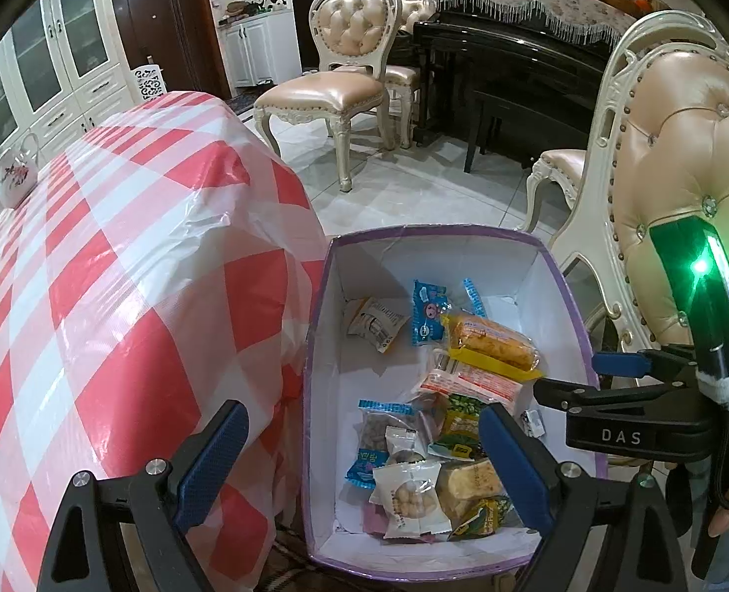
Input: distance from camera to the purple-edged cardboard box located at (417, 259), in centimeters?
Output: ~35.1 cm
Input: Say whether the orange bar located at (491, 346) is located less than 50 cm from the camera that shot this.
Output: Yes
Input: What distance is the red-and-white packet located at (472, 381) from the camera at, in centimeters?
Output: ~29.6 cm
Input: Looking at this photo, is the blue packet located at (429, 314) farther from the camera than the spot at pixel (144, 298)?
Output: Yes
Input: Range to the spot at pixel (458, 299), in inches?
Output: ~15.3 in
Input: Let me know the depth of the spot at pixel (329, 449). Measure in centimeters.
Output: ~26.1 cm
